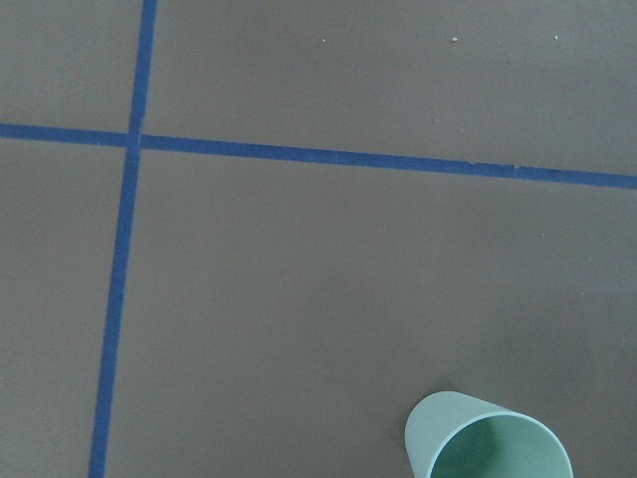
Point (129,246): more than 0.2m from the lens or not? yep
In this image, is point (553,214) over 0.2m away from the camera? yep
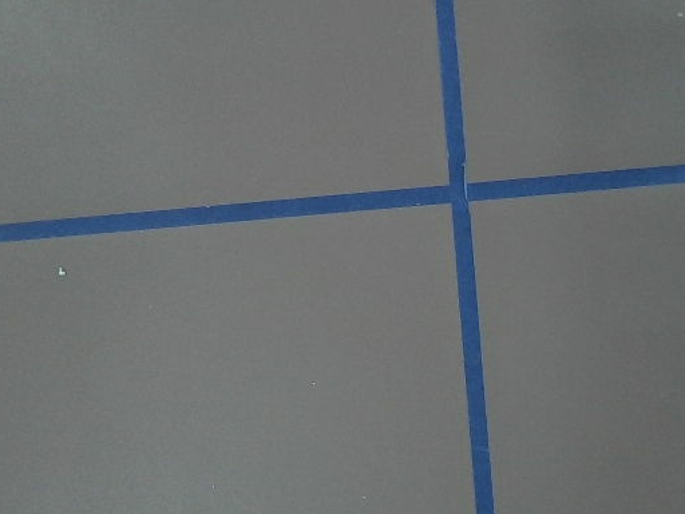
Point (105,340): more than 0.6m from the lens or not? nope
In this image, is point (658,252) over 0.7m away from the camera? nope
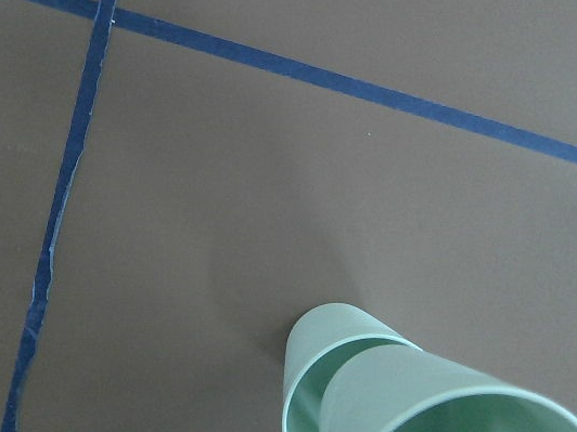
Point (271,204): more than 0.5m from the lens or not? nope
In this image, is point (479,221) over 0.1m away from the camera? yep
